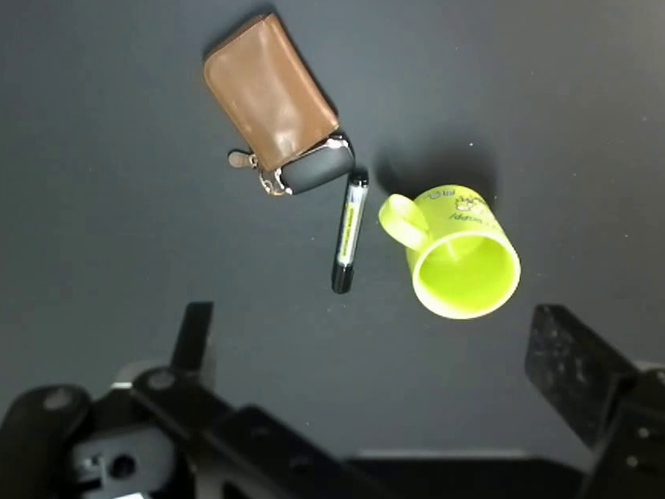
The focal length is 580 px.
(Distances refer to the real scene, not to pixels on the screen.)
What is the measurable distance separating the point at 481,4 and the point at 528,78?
0.076 metres

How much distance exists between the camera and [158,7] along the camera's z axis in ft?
1.569

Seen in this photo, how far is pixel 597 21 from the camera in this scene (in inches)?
19.70

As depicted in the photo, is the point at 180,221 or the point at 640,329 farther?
the point at 640,329

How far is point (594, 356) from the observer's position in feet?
0.447

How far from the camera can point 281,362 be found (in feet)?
2.201

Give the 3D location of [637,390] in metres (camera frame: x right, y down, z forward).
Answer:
(0.058, 0.027, 0.119)

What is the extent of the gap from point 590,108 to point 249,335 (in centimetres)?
40.1

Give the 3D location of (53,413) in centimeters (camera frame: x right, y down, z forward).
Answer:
(-4.9, 2.9, 9.8)

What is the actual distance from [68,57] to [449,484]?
51.7 cm

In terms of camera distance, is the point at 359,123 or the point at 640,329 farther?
the point at 640,329

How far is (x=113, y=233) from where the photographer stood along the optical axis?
0.583 metres

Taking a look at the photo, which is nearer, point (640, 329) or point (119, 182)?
point (119, 182)

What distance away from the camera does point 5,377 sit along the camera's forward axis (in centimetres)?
67.7

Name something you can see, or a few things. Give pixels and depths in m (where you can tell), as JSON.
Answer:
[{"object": "marker", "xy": [350, 227], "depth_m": 0.566}, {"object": "black table", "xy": [33, 207], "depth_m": 0.565}, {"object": "mug", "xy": [459, 246]}, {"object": "brown case", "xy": [272, 88], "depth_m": 0.489}, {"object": "black key fob", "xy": [318, 164], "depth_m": 0.535}]

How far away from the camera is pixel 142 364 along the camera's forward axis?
662mm

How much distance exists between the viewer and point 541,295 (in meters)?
0.631

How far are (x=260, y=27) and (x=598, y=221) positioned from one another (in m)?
0.366
